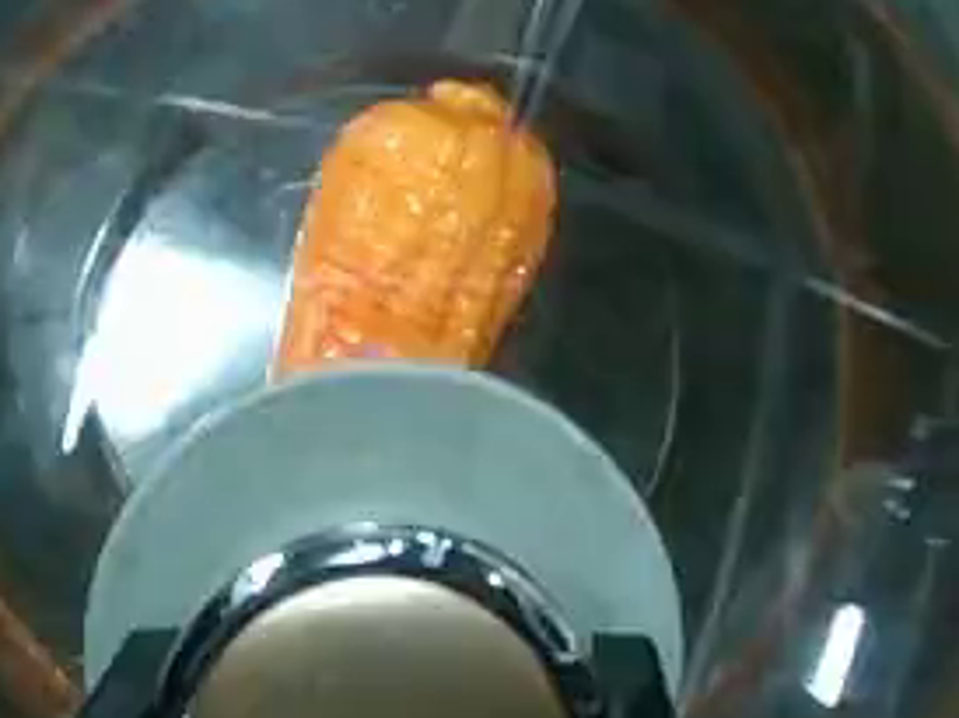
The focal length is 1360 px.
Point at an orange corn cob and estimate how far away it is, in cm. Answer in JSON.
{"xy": [428, 225], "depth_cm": 23.3}
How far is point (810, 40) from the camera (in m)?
0.21
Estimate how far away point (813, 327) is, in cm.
24.4
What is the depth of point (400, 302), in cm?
23.3
